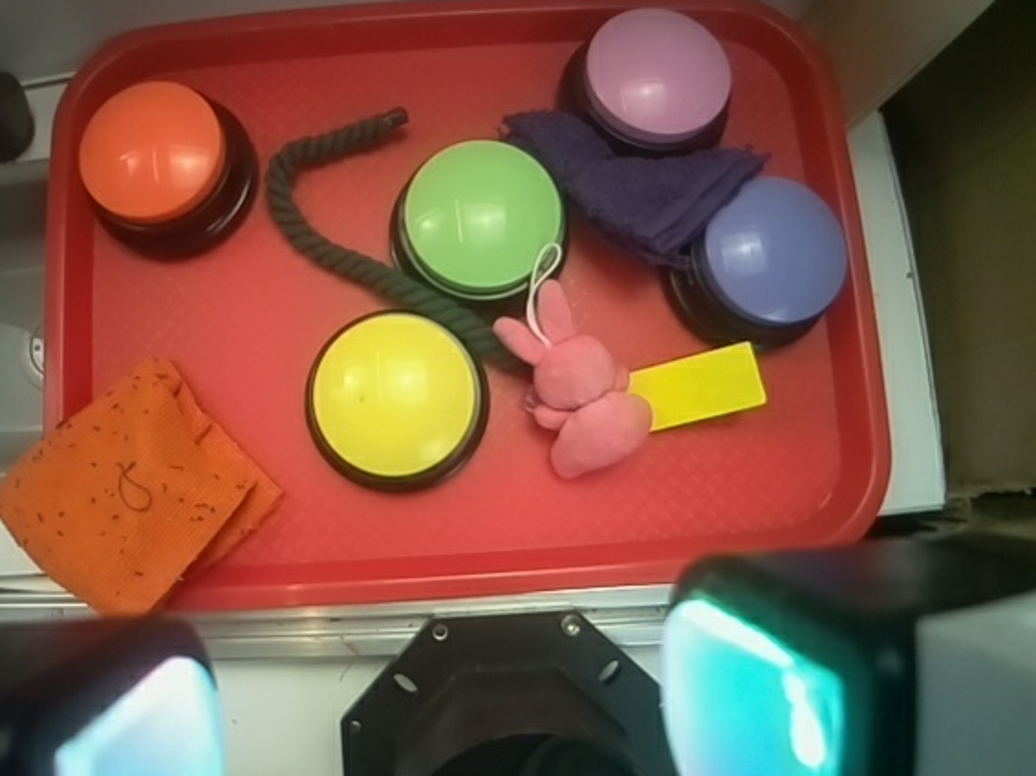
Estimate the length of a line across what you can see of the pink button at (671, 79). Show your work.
True size ~ 7.1 cm
Edge pixels: (581, 79), (731, 79)
Size in the image = 731 - 581 = 150 px
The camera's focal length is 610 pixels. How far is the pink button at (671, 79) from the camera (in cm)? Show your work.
Distance = focal length * true size / size in the image = 610 * 7.1 / 150 = 28.9 cm
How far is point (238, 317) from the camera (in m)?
0.30
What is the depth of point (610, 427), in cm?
26.5
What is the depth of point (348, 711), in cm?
27.9
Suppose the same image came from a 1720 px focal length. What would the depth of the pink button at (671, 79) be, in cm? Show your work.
Distance = focal length * true size / size in the image = 1720 * 7.1 / 150 = 81.4 cm
